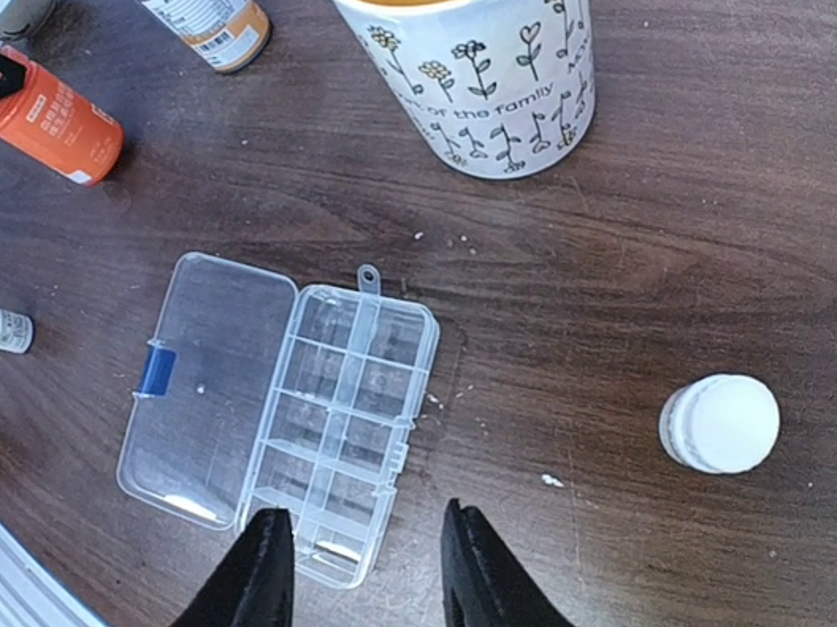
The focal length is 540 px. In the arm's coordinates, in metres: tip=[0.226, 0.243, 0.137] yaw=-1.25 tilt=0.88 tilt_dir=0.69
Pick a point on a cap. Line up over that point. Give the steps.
Cap: pixel (722, 421)
Spot straight below the gripper: (494, 484)
Error right in the image ~ 0.082 m
Error up in the image ~ 0.014 m
Image right, in the arm's axes = (cos(yaw), sin(yaw)) = (cos(-1.25), sin(-1.25)) = (0.315, -0.949)
Image up, in the arm's axes = (-sin(yaw), cos(yaw)) = (0.949, 0.315)
Move = error right * image right + error up * image up = 0.082 * (0.315, -0.949) + 0.014 * (0.949, 0.315) = (0.039, -0.073) m
Goal = tip + move = (0.226, 0.243) + (0.039, -0.073) = (0.265, 0.170) m
Length of the move = sqrt(0.039**2 + (-0.073)**2) = 0.083 m
Lined up to begin with (within 0.02 m)? 0.083 >= 0.02, so no
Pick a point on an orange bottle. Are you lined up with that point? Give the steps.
Orange bottle: pixel (45, 121)
Spot straight below the gripper: (494, 484)
Error right in the image ~ -0.236 m
Error up in the image ~ 0.203 m
Image right, in the arm's axes = (cos(yaw), sin(yaw)) = (cos(-1.25), sin(-1.25)) = (0.315, -0.949)
Image up, in the arm's axes = (-sin(yaw), cos(yaw)) = (0.949, 0.315)
Move = error right * image right + error up * image up = -0.236 * (0.315, -0.949) + 0.203 * (0.949, 0.315) = (0.118, 0.288) m
Goal = tip + move = (0.226, 0.243) + (0.118, 0.288) = (0.344, 0.531) m
Length of the move = sqrt(0.118**2 + 0.288**2) = 0.311 m
Lined up (within 0.02 m)? 0.311 >= 0.02, so no
